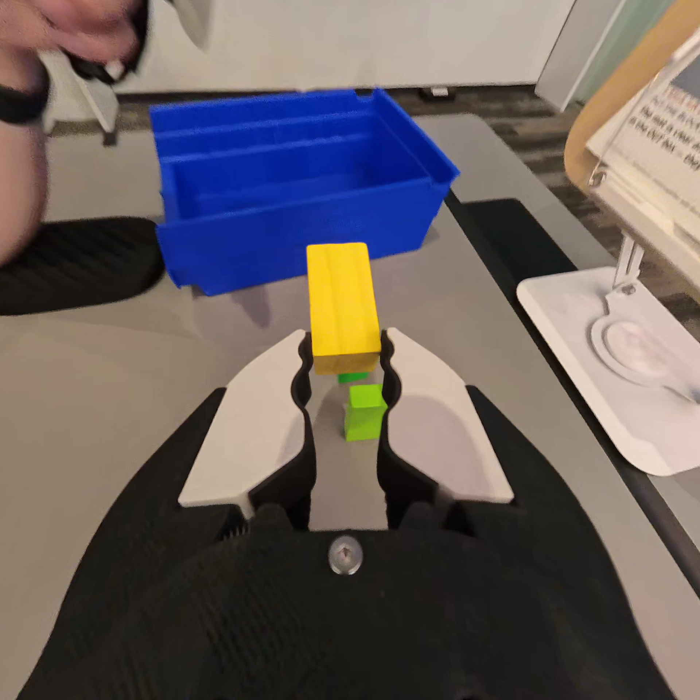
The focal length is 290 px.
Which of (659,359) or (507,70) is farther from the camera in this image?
(507,70)

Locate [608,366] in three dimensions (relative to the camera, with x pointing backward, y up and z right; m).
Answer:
(-0.300, -0.017, 0.264)

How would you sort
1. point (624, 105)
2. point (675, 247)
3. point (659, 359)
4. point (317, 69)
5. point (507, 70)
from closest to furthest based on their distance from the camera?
point (675, 247), point (624, 105), point (659, 359), point (317, 69), point (507, 70)

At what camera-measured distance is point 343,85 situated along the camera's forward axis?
228.1 cm

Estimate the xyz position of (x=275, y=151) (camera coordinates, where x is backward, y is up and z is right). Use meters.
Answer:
(-0.397, 0.269, -0.100)

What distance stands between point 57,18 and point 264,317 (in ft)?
0.719

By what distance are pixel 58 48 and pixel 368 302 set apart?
23.0 cm

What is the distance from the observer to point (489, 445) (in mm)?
75

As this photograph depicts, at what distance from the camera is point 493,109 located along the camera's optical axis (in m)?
2.398

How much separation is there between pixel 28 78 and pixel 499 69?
11.236ft

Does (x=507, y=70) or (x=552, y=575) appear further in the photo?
(x=507, y=70)

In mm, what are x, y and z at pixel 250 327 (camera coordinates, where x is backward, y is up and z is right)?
(-307, 23, -104)

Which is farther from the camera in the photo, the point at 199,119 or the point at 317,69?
the point at 317,69

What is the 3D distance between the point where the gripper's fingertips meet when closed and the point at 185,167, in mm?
385

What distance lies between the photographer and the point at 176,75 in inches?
79.51

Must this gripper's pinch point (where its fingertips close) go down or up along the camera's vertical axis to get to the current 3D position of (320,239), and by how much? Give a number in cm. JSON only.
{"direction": "up", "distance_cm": 10.7}

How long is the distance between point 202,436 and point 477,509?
0.068 meters

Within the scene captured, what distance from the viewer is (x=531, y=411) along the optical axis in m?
0.275

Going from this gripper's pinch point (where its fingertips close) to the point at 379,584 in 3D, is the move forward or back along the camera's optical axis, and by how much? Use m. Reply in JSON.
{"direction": "back", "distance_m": 0.098}

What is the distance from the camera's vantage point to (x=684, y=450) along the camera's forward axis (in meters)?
0.260

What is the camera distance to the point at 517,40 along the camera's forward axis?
90.64 inches

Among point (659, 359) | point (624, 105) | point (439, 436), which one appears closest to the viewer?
point (439, 436)

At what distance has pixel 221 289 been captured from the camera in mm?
319

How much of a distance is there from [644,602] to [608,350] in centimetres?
21.2

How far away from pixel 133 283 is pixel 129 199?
179 millimetres

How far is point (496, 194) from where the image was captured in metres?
0.454

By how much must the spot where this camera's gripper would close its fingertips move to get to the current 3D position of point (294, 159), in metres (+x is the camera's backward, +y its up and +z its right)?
(-0.269, 0.262, -0.077)
